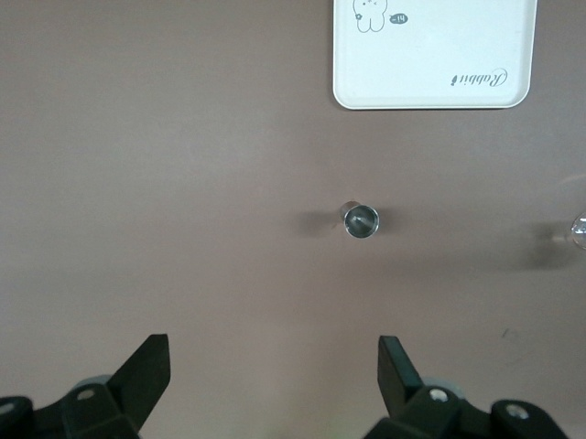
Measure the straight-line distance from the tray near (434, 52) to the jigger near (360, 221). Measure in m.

about 0.307 meters

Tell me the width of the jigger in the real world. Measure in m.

about 0.051 meters

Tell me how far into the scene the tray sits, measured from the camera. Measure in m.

about 0.563 meters

